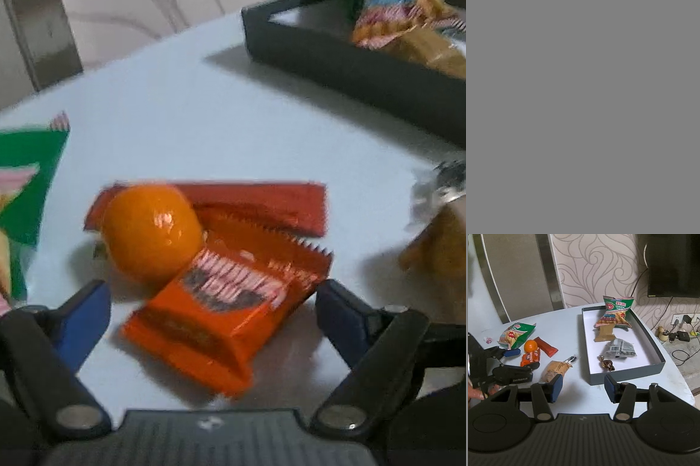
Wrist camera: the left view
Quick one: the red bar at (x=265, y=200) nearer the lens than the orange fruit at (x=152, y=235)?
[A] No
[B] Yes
A
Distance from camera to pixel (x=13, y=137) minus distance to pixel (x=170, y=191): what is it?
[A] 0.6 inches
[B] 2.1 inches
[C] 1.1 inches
C
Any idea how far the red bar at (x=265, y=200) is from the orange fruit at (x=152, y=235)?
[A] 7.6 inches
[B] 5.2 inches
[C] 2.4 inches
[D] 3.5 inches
C
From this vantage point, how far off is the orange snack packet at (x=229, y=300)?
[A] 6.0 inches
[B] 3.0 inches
A
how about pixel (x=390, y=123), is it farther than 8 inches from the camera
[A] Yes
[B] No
A
